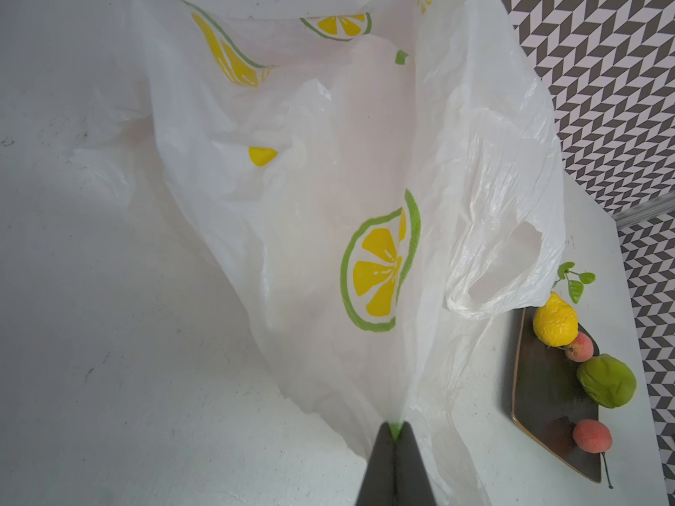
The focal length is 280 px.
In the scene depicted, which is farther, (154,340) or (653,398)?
(653,398)

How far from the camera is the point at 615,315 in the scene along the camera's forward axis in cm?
49.5

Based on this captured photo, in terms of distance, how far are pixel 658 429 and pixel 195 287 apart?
2.873 feet

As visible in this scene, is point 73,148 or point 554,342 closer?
point 73,148

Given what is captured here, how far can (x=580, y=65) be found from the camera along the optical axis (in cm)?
45.9

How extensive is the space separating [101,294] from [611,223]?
0.943m

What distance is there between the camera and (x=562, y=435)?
311mm

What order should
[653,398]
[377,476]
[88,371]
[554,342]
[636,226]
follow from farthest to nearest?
[636,226] > [653,398] > [554,342] > [88,371] > [377,476]

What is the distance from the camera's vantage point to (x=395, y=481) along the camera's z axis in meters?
0.063

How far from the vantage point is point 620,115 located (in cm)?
49.7

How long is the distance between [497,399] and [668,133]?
653 millimetres

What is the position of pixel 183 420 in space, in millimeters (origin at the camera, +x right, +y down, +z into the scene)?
(-94, 98, 188)

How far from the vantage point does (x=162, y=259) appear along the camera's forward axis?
0.700ft

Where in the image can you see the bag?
(346, 176)

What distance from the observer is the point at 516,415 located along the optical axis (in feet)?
0.926

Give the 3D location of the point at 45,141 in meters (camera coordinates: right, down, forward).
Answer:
(-0.174, -0.062, 0.210)

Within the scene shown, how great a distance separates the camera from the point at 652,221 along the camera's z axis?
62.0cm

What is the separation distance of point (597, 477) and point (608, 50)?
62.1 cm
